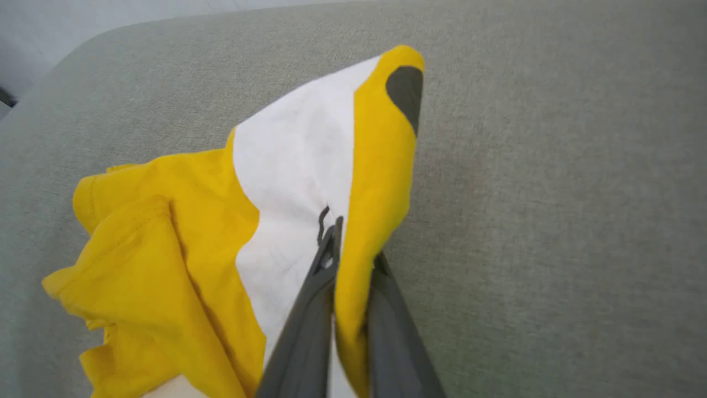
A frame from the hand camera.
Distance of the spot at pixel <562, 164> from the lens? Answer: 6.1 inches.
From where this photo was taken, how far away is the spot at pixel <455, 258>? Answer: 5.5 inches.
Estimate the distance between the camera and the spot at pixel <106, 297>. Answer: 5.6 inches.
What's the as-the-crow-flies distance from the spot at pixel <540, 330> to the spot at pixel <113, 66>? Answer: 19.7 inches.
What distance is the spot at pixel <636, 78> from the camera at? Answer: 7.0 inches.
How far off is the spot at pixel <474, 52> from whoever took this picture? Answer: 8.6 inches.
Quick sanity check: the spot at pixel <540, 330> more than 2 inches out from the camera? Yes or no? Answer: Yes.
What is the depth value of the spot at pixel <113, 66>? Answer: 13.2 inches.
